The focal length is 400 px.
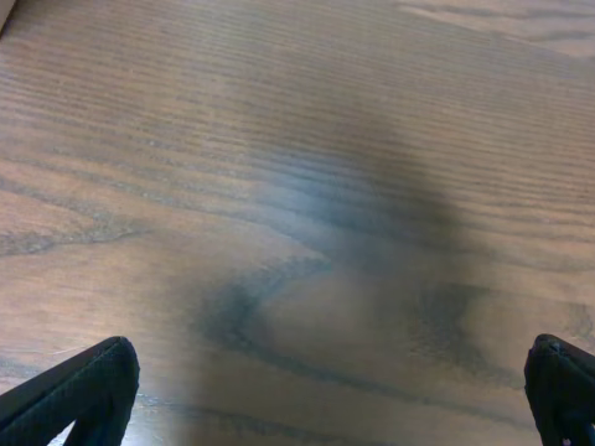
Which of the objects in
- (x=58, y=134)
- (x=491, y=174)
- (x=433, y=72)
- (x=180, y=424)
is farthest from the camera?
(x=433, y=72)

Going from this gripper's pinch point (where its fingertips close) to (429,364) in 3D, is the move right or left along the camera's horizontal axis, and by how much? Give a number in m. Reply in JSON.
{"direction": "right", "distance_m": 0.051}

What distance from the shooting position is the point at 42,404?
0.071 metres

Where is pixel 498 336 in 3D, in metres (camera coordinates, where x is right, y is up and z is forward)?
(0.094, -0.053, 0.181)

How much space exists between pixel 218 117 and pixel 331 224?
79mm

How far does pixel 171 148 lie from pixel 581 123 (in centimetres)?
24.5

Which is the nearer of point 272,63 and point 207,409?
point 207,409

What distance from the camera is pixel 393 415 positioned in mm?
163

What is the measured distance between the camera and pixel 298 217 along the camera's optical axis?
19.1 centimetres

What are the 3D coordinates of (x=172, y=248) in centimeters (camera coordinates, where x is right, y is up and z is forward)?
(-5.3, -1.1, 17.8)

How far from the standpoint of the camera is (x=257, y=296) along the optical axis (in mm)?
175

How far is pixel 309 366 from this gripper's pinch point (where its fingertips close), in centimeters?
7.6

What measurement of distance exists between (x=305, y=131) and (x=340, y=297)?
88 mm

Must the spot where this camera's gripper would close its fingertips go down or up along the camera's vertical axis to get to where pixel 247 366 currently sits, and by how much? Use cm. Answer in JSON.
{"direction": "down", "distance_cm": 2.3}

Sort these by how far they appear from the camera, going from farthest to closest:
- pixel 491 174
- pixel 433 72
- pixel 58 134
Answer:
pixel 433 72
pixel 491 174
pixel 58 134

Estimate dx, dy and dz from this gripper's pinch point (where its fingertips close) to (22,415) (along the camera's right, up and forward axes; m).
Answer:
(-0.051, 0.004, -0.027)

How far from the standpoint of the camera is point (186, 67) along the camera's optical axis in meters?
0.215

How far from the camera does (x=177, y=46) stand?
0.220 meters

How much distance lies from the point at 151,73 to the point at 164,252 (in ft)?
0.318

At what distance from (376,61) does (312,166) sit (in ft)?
0.279

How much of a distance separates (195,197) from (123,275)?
0.148ft

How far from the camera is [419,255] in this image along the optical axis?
0.629 feet

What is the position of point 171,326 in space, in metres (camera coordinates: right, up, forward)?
(-0.050, -0.042, 0.166)

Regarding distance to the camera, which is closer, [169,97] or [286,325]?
[286,325]

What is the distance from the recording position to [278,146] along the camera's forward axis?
20.4 centimetres

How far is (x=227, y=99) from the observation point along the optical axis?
0.211 meters
